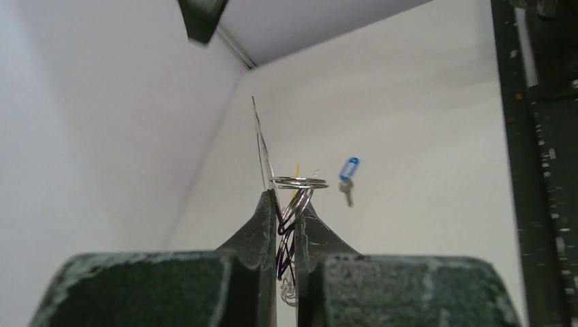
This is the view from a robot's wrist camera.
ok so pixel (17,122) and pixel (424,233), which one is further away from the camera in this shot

Pixel (17,122)

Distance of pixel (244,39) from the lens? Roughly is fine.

948 mm

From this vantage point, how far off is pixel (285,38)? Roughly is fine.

902 mm

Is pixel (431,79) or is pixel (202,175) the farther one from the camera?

Pixel (202,175)

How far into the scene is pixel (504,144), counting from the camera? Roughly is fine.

404 mm

